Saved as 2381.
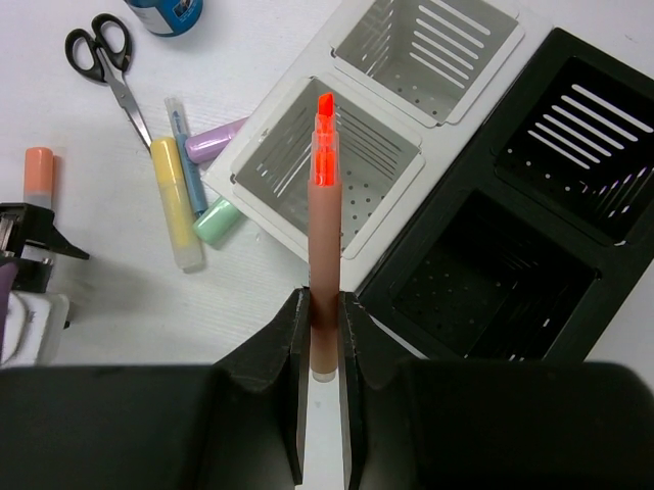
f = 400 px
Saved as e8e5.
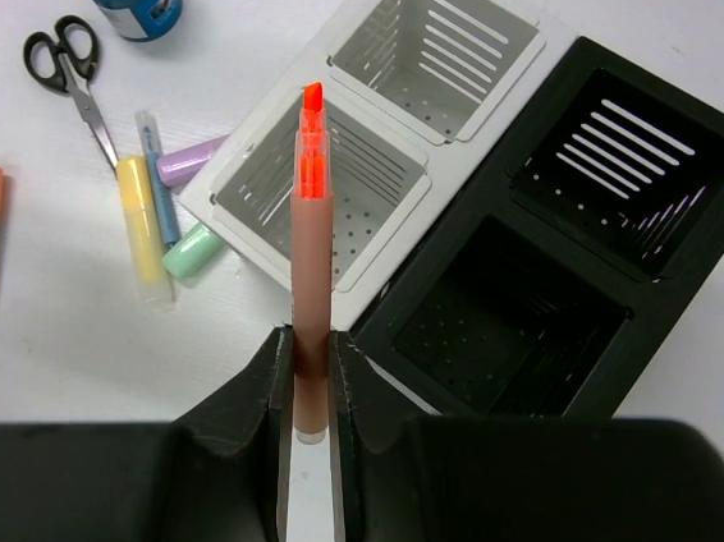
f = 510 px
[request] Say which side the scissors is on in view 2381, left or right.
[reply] left
